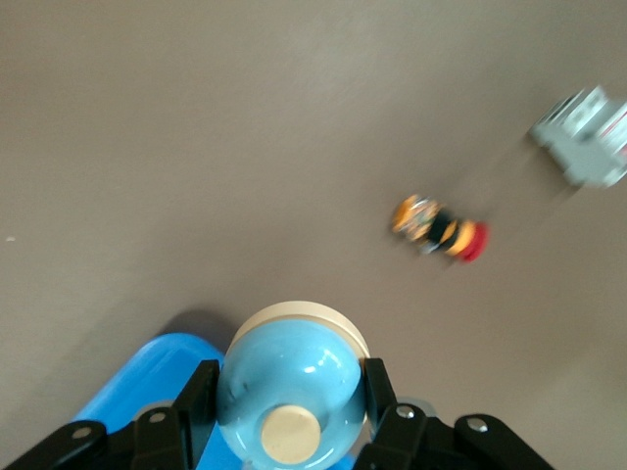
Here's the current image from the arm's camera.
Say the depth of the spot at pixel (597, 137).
299mm
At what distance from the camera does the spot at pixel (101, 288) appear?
330mm
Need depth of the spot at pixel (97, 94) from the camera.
303mm
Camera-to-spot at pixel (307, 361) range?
133mm
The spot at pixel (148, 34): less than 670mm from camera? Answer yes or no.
Yes
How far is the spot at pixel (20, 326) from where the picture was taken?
327mm
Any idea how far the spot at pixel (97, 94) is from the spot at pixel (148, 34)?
63mm
